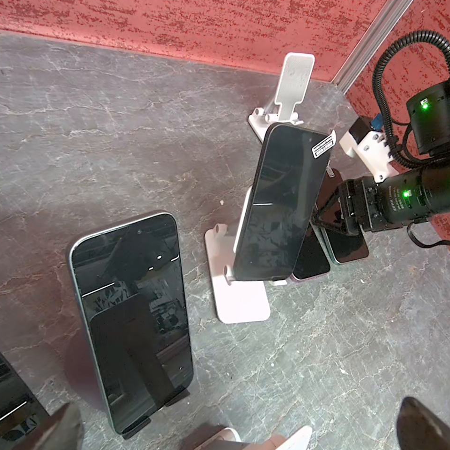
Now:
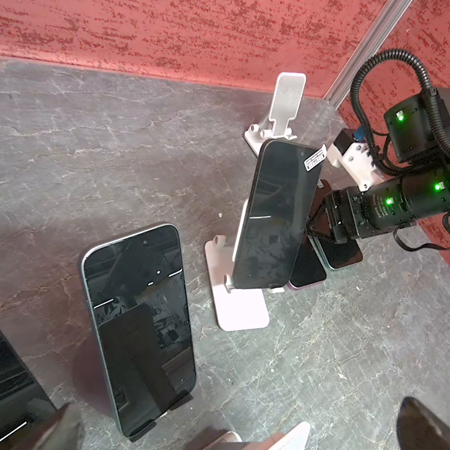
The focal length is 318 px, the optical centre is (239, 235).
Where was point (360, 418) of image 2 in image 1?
[361, 415]
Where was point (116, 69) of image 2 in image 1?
[115, 46]
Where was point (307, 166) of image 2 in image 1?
[315, 153]
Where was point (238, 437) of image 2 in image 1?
[236, 435]
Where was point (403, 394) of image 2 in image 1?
[405, 391]
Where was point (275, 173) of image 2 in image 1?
[280, 159]
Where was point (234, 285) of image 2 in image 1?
[234, 277]
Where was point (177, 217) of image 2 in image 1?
[177, 203]
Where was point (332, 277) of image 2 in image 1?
[336, 269]
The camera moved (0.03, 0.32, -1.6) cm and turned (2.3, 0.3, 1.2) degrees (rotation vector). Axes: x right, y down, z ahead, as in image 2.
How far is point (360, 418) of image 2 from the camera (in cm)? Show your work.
In image 1: (361, 415)
Lens distortion: small, but non-square pixels can throw off triangulation
Depth by eye ≈ 36.7 cm
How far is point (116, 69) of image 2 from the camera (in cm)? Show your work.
In image 1: (115, 46)
Lens distortion: small, but non-square pixels can throw off triangulation
Depth by eye ≈ 54.2 cm
